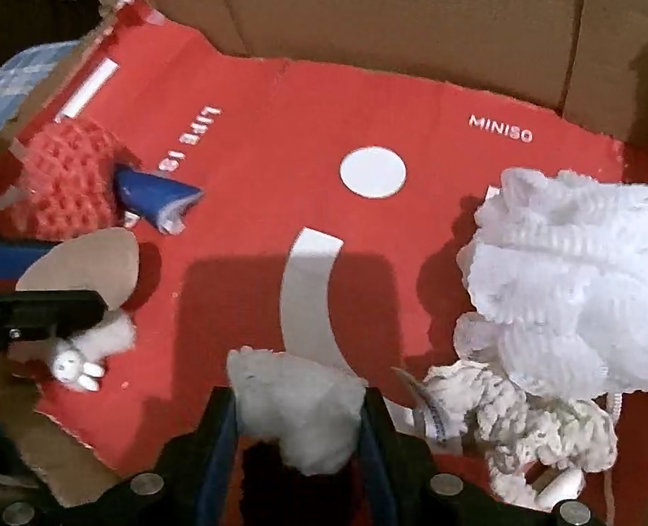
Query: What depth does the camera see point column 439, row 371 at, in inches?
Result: 5.0 inches.
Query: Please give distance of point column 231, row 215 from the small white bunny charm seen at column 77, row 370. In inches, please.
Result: 4.2 inches.
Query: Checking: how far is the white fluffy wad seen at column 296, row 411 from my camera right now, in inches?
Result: 4.3 inches.
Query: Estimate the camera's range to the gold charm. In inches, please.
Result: Not found.
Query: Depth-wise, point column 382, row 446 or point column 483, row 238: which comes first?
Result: Point column 382, row 446.
